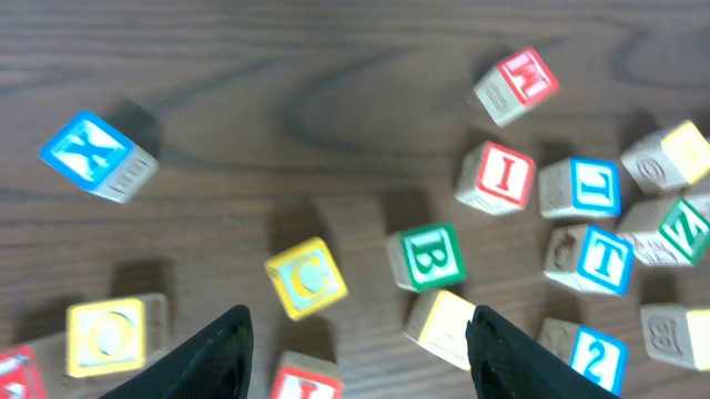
Before the grasp: does the blue-faced cube @ [92, 154] fit within a 3 inches grip aperture?
Options: No | Yes
Answer: Yes
Say the depth of the blue-faced cube @ [92, 154].
Options: 7 inches | 12 inches | 20 inches
Answer: 7 inches
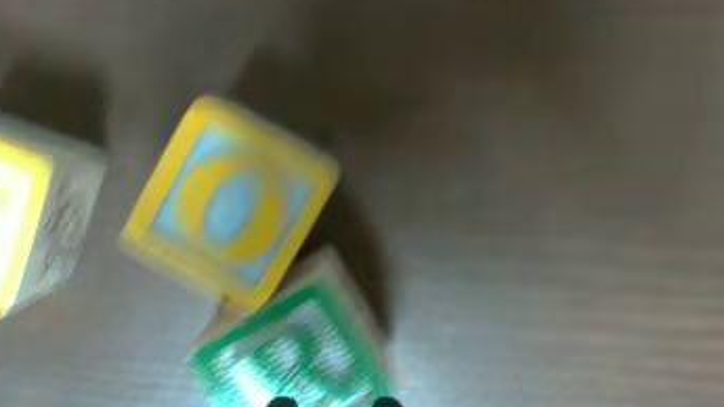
Say the depth of the blue-faced cube @ [240, 187].
Options: 5 inches | 8 inches | 3 inches | 2 inches
Answer: 5 inches
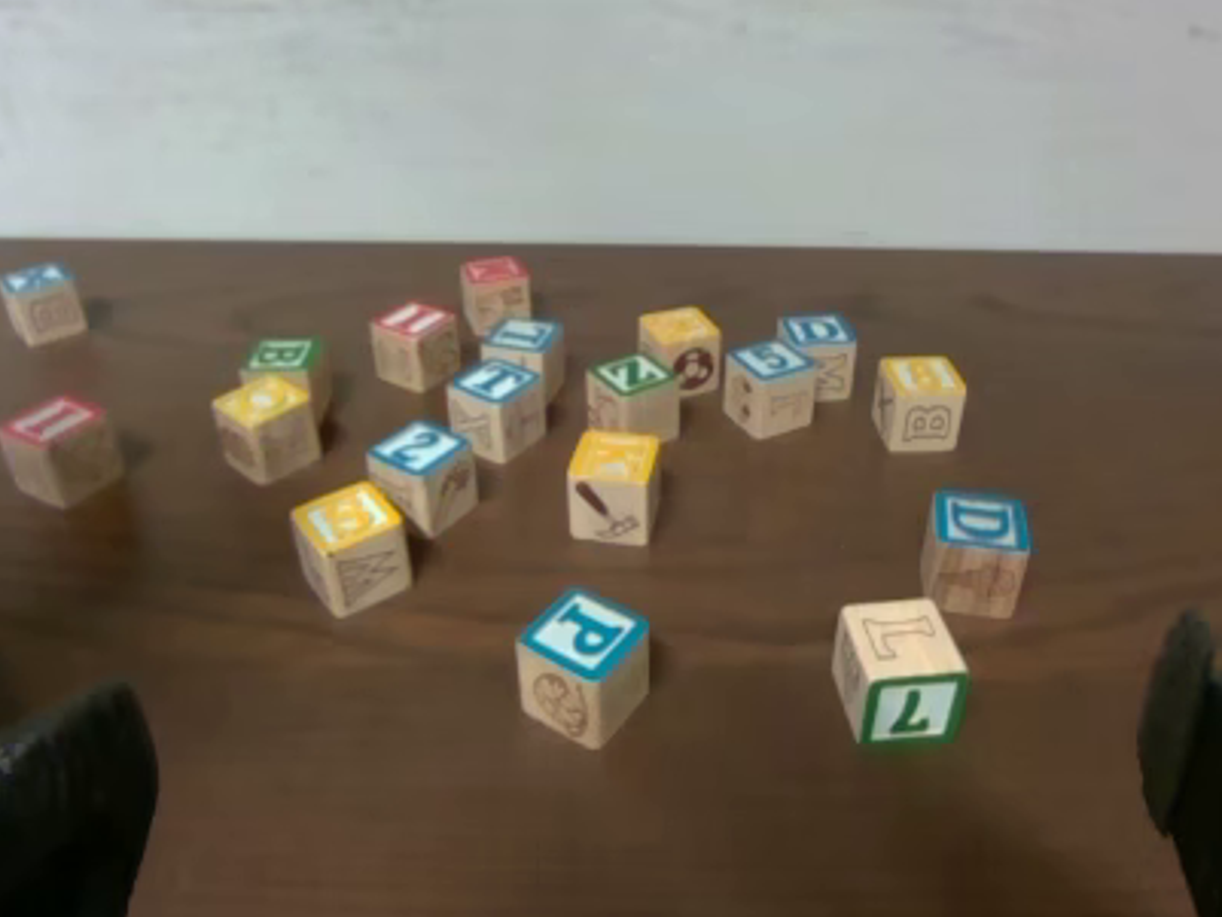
Say the depth of the blue-faced cube @ [583, 644].
Options: 11 inches | 21 inches
Answer: 11 inches
